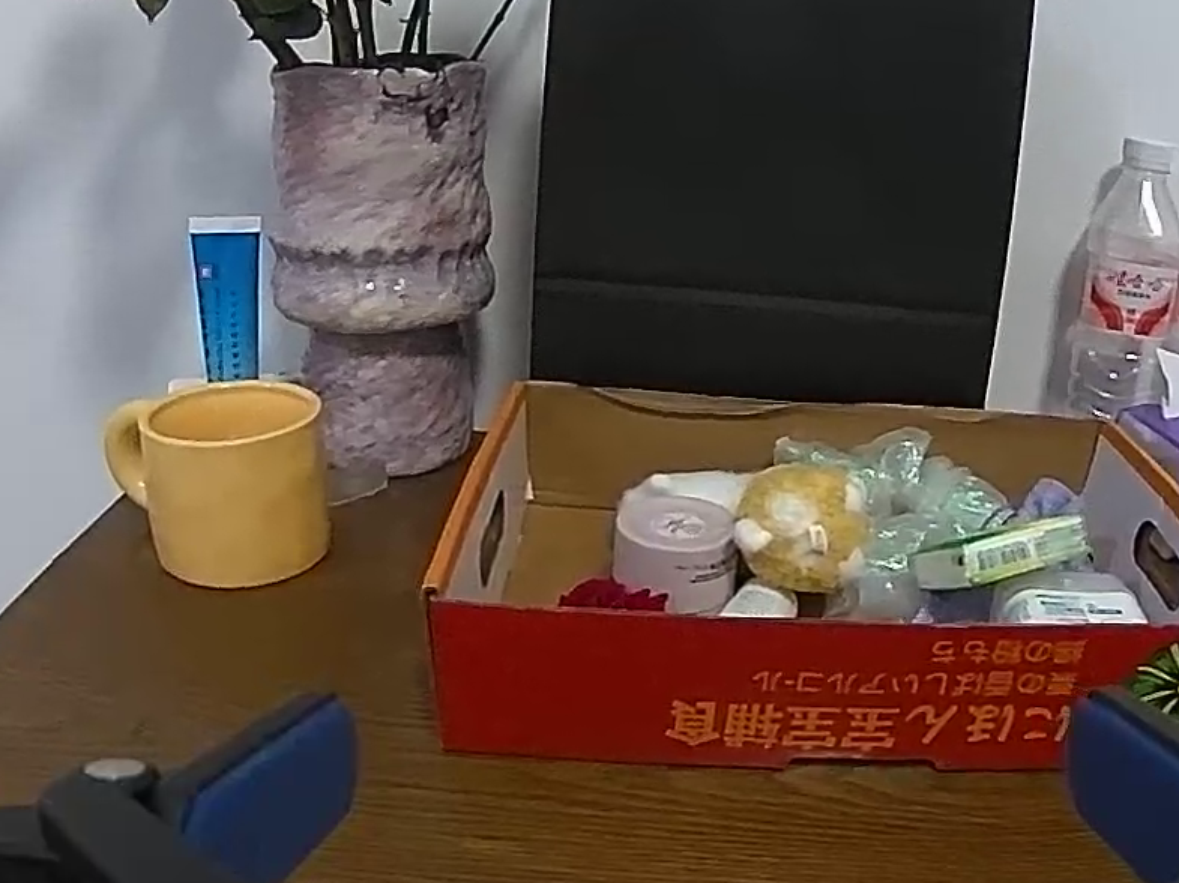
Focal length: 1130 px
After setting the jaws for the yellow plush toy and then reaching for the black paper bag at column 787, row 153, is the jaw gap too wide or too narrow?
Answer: Too narrow.
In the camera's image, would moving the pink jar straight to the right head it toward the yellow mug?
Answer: No.
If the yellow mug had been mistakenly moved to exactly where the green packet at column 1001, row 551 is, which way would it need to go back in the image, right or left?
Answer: Left.
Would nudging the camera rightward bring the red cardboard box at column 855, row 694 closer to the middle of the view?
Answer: Yes.
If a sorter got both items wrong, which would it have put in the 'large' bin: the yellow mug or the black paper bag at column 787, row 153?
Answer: The yellow mug.
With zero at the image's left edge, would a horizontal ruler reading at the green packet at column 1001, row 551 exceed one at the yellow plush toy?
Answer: Yes.
